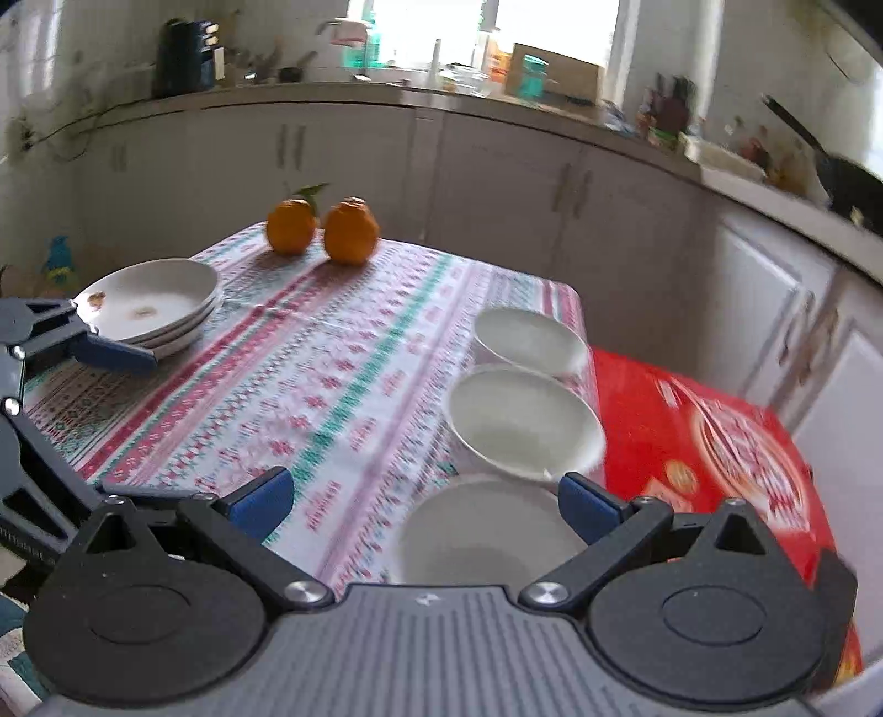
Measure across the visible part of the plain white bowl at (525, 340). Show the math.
Physical size ~ 10.7 cm
Edges: (473, 332), (587, 351)
Apparent size = sqrt((587 - 473)**2 + (351 - 332)**2) = 116 px
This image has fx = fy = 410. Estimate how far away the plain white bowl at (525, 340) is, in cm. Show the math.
Depth = focal length * physical size / apparent size = 410 * 10.7 / 116 = 37.8 cm
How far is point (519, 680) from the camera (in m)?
0.040
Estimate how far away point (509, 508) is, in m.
0.219
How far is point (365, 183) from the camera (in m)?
1.110
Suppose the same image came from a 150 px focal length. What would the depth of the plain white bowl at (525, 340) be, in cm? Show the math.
Depth = focal length * physical size / apparent size = 150 * 10.7 / 116 = 13.8 cm
